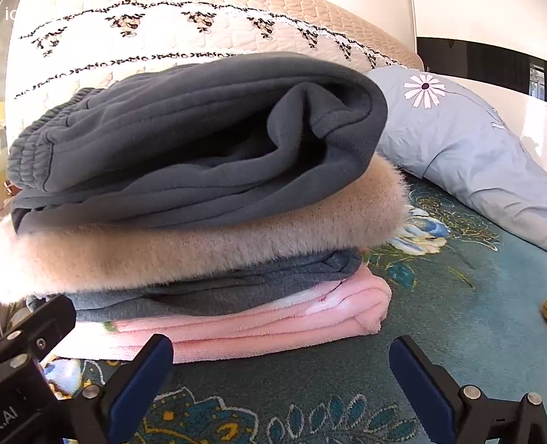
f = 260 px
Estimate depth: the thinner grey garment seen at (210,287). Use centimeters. ~14.0 cm.
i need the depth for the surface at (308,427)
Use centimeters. ~10.5 cm.
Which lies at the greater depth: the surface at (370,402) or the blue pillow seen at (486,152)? The blue pillow seen at (486,152).
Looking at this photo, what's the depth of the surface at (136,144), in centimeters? ~9.4 cm.
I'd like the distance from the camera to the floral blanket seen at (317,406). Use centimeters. ~11.8 cm.
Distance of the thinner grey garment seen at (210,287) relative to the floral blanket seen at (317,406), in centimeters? ~9.2 cm.
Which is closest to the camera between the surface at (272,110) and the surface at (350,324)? The surface at (272,110).
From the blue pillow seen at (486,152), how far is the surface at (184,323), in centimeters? ~68.1 cm.
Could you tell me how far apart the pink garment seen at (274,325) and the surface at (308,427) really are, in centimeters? ~7.0 cm.
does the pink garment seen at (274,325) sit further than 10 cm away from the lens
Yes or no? Yes.
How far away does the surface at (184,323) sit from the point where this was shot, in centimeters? ~14.2 cm.
